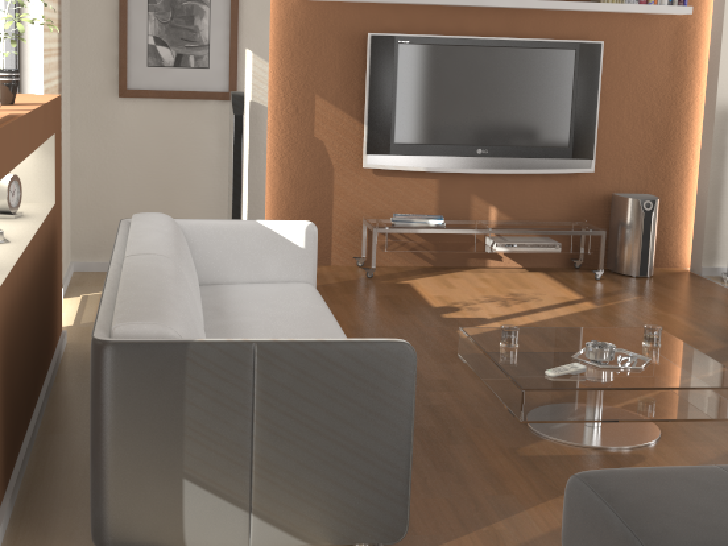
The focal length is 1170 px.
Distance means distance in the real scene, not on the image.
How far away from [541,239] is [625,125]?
1.00 meters

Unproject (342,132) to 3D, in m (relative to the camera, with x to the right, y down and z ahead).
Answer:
(-0.15, -0.93, 7.74)

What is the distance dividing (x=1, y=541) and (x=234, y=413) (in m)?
0.82

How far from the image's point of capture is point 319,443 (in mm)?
3326

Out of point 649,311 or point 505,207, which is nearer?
point 649,311

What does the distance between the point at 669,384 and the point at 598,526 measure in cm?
133

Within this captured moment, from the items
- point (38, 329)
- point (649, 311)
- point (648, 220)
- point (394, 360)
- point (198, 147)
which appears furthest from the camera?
point (648, 220)

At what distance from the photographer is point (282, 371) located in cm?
327

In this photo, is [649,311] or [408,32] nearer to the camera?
[649,311]

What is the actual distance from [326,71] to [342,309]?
184cm

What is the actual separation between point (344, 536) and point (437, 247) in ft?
14.6

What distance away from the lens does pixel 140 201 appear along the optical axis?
7.36 metres

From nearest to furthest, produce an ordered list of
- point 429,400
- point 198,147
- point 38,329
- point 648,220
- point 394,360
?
1. point 394,360
2. point 38,329
3. point 429,400
4. point 198,147
5. point 648,220

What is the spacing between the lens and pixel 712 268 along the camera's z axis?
8.08m

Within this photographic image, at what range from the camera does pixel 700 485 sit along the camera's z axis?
3174 mm

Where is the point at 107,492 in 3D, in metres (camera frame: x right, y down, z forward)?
(-0.72, 0.61, 3.26)

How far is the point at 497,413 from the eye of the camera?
4.86 meters

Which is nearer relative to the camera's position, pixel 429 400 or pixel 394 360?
pixel 394 360

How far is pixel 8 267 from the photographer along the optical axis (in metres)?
3.75

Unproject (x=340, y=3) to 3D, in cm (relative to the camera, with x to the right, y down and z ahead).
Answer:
(-15, -176, 757)

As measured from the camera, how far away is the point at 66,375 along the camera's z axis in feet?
16.8

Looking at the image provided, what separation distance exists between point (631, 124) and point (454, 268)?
157cm

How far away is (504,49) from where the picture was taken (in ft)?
25.3
